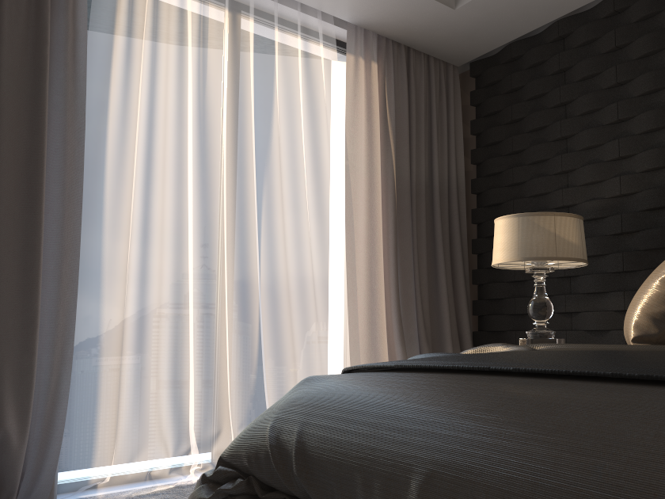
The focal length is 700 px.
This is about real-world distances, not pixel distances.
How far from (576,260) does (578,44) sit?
1411mm

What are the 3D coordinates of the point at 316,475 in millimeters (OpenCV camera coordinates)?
(-35, 495, 1539)

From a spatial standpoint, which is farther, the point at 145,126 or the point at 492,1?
the point at 492,1

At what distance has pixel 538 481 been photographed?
0.99m

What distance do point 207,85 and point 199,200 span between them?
563 mm

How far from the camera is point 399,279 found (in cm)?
416

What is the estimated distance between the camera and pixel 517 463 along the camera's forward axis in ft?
3.43

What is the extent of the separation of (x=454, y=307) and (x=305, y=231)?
115 centimetres

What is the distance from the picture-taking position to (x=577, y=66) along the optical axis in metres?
3.78

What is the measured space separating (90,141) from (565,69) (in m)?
2.53

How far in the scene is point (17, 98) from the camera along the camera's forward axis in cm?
293

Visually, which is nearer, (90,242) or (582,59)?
(90,242)

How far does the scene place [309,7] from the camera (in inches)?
157

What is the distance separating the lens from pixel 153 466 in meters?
3.25

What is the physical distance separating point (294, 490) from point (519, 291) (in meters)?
2.78

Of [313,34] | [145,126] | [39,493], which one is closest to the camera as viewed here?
[39,493]

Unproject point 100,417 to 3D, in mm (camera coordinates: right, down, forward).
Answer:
(-965, 709, 3078)

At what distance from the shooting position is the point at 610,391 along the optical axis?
3.62ft

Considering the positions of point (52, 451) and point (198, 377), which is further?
point (198, 377)

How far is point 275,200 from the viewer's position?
3720 millimetres

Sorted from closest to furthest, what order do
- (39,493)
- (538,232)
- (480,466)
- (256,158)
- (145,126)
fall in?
(480,466)
(39,493)
(538,232)
(145,126)
(256,158)

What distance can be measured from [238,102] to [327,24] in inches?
32.3

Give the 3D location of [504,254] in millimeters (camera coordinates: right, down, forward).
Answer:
(803, 24, 3189)
